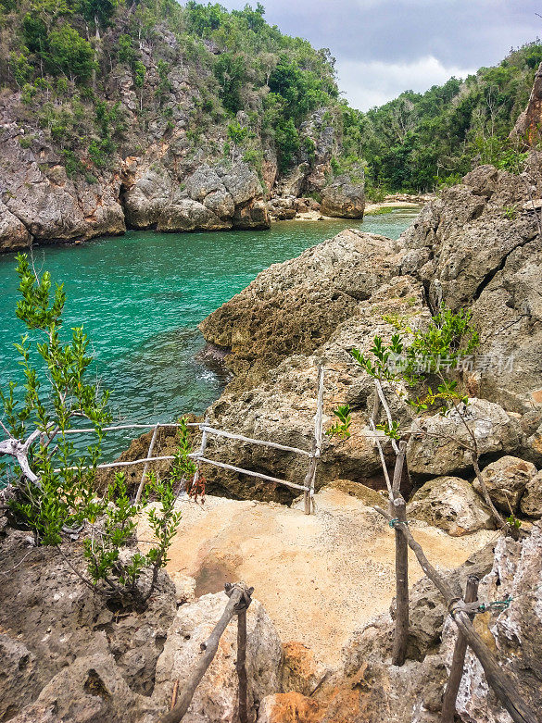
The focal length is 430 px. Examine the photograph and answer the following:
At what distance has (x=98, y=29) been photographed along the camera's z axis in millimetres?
41562

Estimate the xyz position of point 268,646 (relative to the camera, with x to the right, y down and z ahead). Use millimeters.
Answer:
(-21, 2111, 3178)

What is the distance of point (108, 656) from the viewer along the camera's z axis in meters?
2.62

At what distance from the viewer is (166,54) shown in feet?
146

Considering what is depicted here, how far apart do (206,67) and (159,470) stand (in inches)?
2066

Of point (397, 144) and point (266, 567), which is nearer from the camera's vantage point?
point (266, 567)

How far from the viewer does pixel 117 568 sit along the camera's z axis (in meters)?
3.47

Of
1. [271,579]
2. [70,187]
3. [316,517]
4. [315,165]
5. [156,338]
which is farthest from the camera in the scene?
[315,165]

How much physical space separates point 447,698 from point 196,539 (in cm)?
365

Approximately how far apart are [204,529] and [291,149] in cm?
5153

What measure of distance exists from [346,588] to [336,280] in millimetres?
7542

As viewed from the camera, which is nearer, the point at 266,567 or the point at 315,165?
the point at 266,567

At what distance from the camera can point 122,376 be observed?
12267 mm

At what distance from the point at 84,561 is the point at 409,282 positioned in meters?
8.02

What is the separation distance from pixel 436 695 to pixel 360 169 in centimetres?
4987

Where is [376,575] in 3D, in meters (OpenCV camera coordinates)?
(1.06, 2.16, 4.34)

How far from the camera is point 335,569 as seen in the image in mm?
4493

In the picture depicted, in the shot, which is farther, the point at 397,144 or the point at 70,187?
the point at 397,144

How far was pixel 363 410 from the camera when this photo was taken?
7.48 metres

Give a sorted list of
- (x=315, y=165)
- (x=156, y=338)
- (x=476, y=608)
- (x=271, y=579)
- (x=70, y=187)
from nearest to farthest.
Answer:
(x=476, y=608)
(x=271, y=579)
(x=156, y=338)
(x=70, y=187)
(x=315, y=165)

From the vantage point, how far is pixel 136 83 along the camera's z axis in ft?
139

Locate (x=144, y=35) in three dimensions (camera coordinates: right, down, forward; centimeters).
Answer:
(-1286, -3301, 4373)

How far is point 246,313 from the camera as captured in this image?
1140 cm
